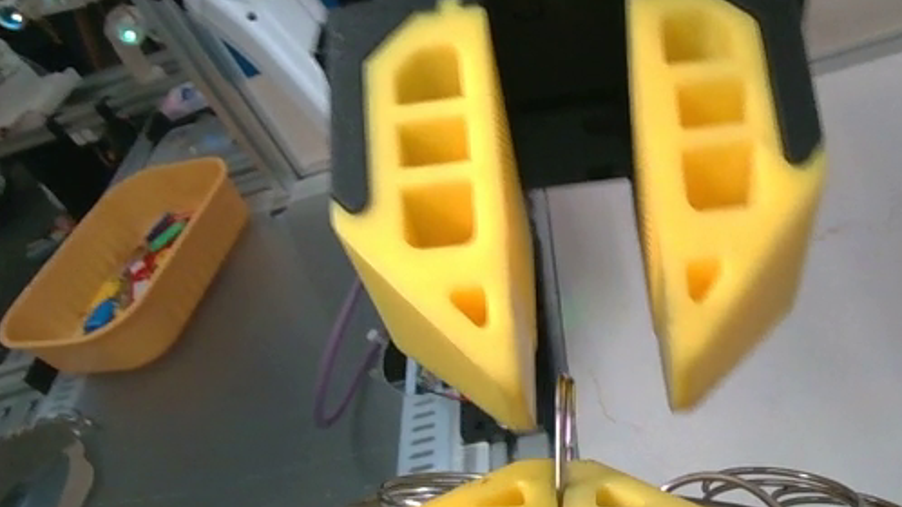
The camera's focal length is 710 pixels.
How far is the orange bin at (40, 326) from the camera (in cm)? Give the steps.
Real span: about 24.4 cm
Edges: (56, 367), (225, 166)
Span in pixels = sqrt((225 - 56)^2 + (367 - 166)^2) = 263 px
Depth = focal length * real span / span in pixels = 710 * 24.4 / 263 = 65.9 cm
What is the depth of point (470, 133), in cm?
10.5
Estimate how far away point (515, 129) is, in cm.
15.7
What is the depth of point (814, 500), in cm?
37.0
